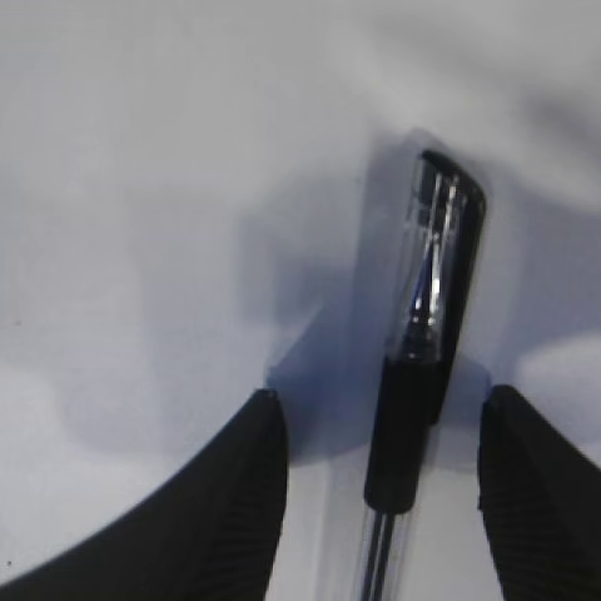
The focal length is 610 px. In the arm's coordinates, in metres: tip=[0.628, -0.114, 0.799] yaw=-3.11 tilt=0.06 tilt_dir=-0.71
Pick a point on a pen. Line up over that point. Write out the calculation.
Pen: at (432, 274)
Where the gripper would land: (378, 406)
Offset right in the picture ≈ 0.010 m
Offset up in the picture ≈ 0.028 m
Picture right, in the arm's axes = (cos(yaw), sin(yaw)) = (cos(-3.11), sin(-3.11)) = (-1.000, -0.032)
Picture up, in the arm's axes = (-sin(yaw), cos(yaw)) = (0.032, -1.000)
Move = offset right * picture right + offset up * picture up = 0.010 * (-1.000, -0.032) + 0.028 * (0.032, -1.000) = (-0.009, -0.028) m
New position = tip + move = (0.628, -0.114) + (-0.009, -0.028) = (0.619, -0.142) m
Length of the move = sqrt((-0.009)^2 + (-0.028)^2) = 0.029 m
Already lined up (within 0.02 m)? 0.029 >= 0.02, so no
